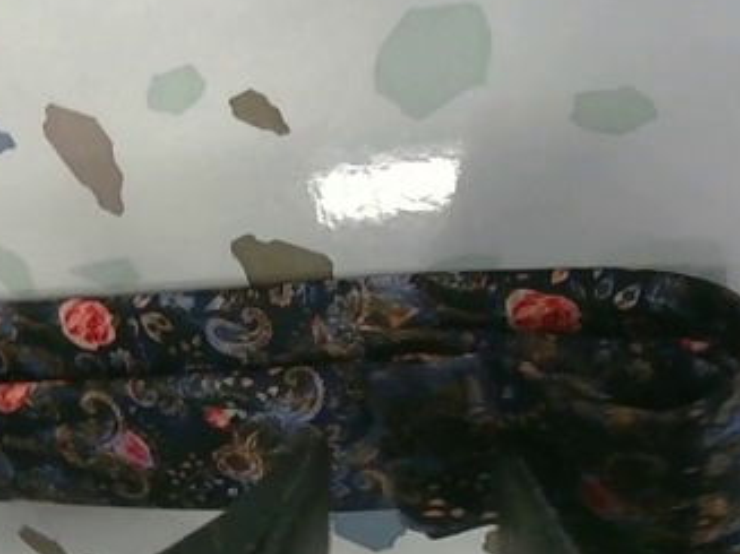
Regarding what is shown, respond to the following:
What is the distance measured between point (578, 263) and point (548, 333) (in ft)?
0.039

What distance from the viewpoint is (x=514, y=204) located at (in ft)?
0.451

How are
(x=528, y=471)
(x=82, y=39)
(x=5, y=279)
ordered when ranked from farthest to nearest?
1. (x=5, y=279)
2. (x=82, y=39)
3. (x=528, y=471)

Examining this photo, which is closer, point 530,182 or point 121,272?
point 530,182

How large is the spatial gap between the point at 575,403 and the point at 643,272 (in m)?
0.023

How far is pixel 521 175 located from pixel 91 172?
0.252ft

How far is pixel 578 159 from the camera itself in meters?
0.131

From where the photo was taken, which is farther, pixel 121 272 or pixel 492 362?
pixel 121 272

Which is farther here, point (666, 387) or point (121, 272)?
point (121, 272)

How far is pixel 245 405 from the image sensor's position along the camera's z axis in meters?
0.163

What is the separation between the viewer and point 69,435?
0.181 m

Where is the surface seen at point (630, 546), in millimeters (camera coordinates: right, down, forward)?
(29, 30, 95)

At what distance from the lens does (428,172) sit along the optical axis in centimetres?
14.0

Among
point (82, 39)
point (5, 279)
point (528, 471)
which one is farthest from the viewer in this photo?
point (5, 279)

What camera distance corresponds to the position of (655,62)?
4.78 inches

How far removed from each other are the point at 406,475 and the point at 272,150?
58 mm

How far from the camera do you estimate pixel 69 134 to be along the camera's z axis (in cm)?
16.0

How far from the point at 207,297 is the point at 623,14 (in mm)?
85

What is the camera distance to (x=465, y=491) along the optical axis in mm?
146

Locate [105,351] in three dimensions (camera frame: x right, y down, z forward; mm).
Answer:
(-51, 15, 174)

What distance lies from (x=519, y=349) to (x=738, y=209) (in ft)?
0.125

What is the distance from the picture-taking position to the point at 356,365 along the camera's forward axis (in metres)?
0.153

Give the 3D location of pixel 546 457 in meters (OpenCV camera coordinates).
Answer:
(0.027, 0.027, 0.132)
